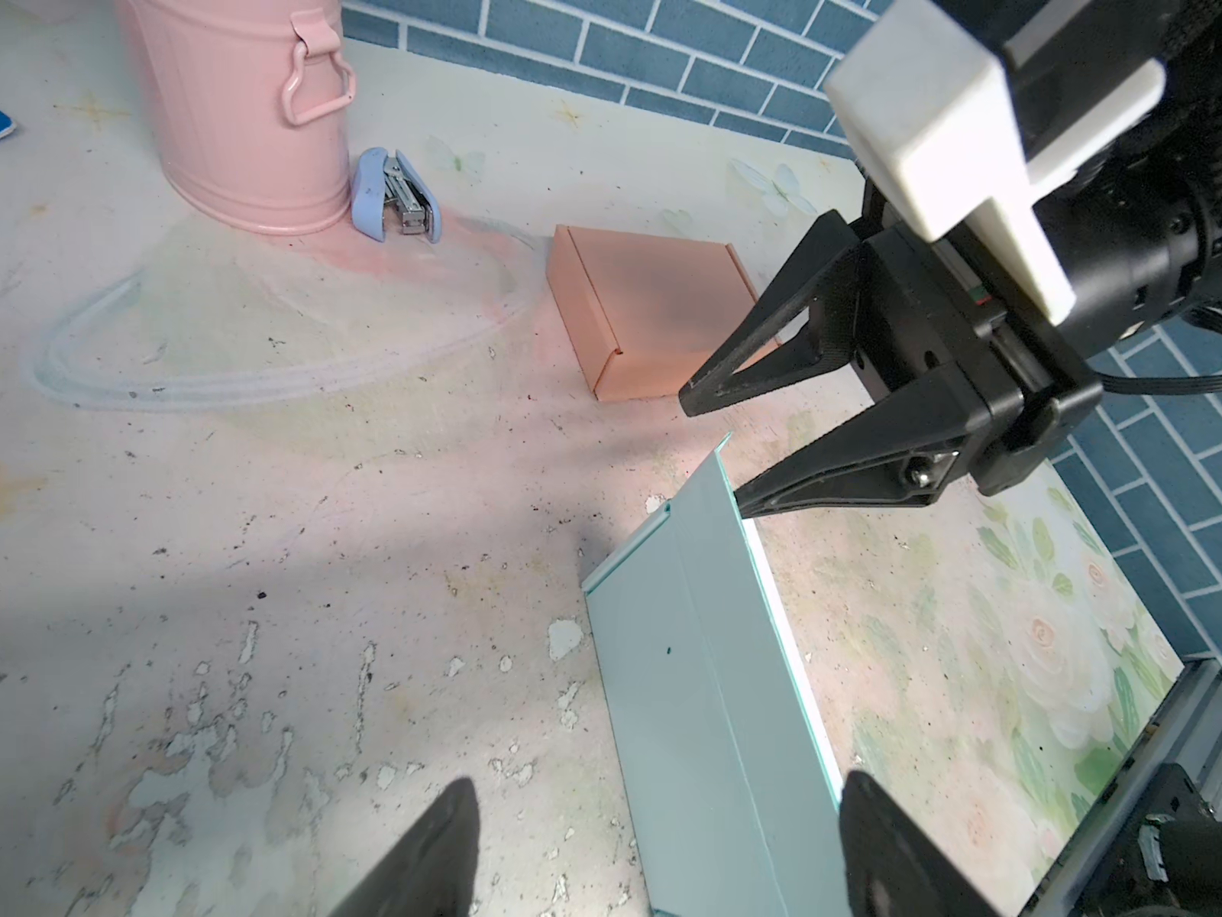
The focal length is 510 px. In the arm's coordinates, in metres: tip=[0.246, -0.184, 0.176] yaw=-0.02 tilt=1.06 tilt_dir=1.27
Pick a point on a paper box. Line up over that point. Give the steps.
Paper box: pixel (697, 675)
Where the gripper would land: (479, 815)
Error right in the picture ≈ 0.057 m
Error up in the picture ≈ 0.042 m
Picture right, in the arm's axes = (cos(yaw), sin(yaw)) = (cos(-0.02), sin(-0.02)) = (1.000, -0.020)
Picture up, in the arm's axes = (-sin(yaw), cos(yaw)) = (0.020, 1.000)
Move = error right × picture right + error up × picture up = 0.057 × (1.000, -0.020) + 0.042 × (0.020, 1.000) = (0.058, 0.041) m
Goal = tip + move = (0.246, -0.184) + (0.058, 0.041) = (0.304, -0.143) m
Length of the move = √(0.058² + 0.041²) = 0.071 m
Lined up already (within 0.02 m)? 0.071 ≥ 0.02, so no
